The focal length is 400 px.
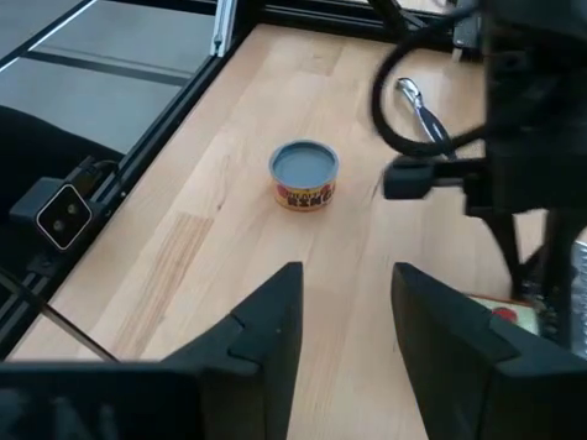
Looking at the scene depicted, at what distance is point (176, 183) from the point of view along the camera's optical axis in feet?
1.339

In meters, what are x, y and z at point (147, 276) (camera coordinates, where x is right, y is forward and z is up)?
(-0.122, 0.342, -0.047)

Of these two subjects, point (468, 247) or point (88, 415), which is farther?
point (468, 247)

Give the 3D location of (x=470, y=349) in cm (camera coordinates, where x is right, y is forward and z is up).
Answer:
(2.9, 6.4, -2.1)

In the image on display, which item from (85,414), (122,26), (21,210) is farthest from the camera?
(122,26)

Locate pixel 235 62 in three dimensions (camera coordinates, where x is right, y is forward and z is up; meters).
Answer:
(-0.078, 0.548, 0.214)

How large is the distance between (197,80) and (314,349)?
14.98 inches

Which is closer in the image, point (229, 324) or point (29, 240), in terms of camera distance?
point (229, 324)

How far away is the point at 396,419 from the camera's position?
0.267 meters

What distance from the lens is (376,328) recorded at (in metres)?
0.307

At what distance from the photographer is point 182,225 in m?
0.374

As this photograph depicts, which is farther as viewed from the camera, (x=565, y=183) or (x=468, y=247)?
(x=468, y=247)

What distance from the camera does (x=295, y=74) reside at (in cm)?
52.5

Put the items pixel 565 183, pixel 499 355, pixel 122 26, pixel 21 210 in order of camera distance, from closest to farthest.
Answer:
pixel 499 355
pixel 565 183
pixel 21 210
pixel 122 26

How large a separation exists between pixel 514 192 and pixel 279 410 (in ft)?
0.559

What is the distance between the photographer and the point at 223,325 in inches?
2.76

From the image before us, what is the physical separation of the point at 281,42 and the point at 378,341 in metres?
0.452

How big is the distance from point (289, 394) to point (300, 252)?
0.269 metres

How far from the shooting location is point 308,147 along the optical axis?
39.0cm

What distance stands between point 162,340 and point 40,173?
0.467 metres

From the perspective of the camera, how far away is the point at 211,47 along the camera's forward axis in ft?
1.828

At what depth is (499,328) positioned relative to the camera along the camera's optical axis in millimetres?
68

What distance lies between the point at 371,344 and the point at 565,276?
0.138 m
